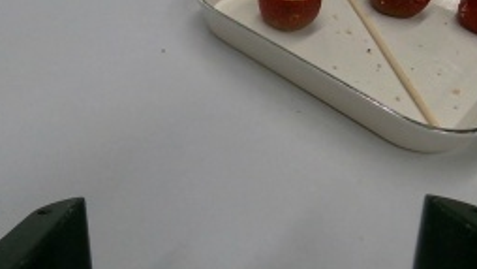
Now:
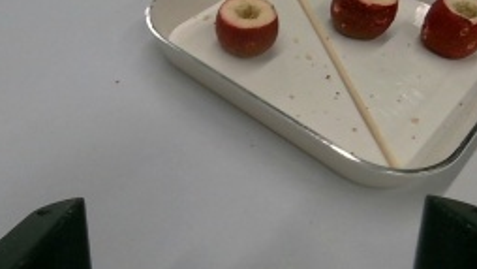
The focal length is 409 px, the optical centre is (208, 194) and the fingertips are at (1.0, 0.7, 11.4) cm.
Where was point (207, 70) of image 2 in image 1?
[254, 36]
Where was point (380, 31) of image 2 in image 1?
[419, 8]
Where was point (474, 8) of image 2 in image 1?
out of view
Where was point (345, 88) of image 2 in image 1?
[386, 61]
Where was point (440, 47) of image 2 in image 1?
out of view
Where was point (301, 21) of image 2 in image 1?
out of view
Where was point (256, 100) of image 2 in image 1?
[303, 63]
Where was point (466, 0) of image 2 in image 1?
out of view
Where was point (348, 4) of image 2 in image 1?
out of view
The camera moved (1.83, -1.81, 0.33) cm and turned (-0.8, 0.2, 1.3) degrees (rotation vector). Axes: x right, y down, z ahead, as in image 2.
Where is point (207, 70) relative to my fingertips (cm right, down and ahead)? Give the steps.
In image 1: (254, 36)
Lens distortion: small
With the camera's turn undone = (254, 36) rotated by (0.8, -0.2, -1.3) degrees = (249, 28)
Parallax in x = 249 - 207 = 42 px
Pixels from centre = 249 - 208 = 41 px
Depth = (focal length * move right - pixels from centre * move ahead) / parallax = (409 * 1.83 - 41 * 0.33) / 42 = (748.47 - 13.53) / 42 = 734.94 / 42 = 17.5 cm
Right of the camera = (x - centre x) * depth / focal length = (207 - 208) * 17.5 / 409 = 0.0 cm
Down from the camera = (y - centre y) * depth / focal length = (70 - 194) * 17.5 / 409 = -5.3 cm
From the fingertips = (right, down, depth) - fingertips = (0.0, -5.3, 17.5) - (1.0, 0.7, 11.4) = (-1.0, -6.0, 6.1) cm
If I closed now, would that point be between the fingertips? no
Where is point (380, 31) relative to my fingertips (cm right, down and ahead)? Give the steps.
In image 1: (419, 8)
Lens distortion: small
With the camera's turn undone = (419, 8) rotated by (0.8, -0.2, -1.3) degrees = (414, -3)
Parallax in x = 414 - 380 = 34 px
Pixels from centre = 414 - 208 = 206 px
Depth = (focal length * move right - pixels from centre * move ahead) / parallax = (409 * 1.83 - 206 * 0.33) / 34 = (748.47 - 67.98) / 34 = 680.49 / 34 = 20.0 cm
Right of the camera = (x - centre x) * depth / focal length = (380 - 208) * 20.0 / 409 = 8.4 cm
Down from the camera = (y - centre y) * depth / focal length = (31 - 194) * 20.0 / 409 = -8.0 cm
From the fingertips = (right, down, depth) - fingertips = (8.4, -8.0, 20.0) - (1.0, 0.7, 11.4) = (7.4, -8.7, 8.6) cm
If I closed now, would that point be between the fingertips? no
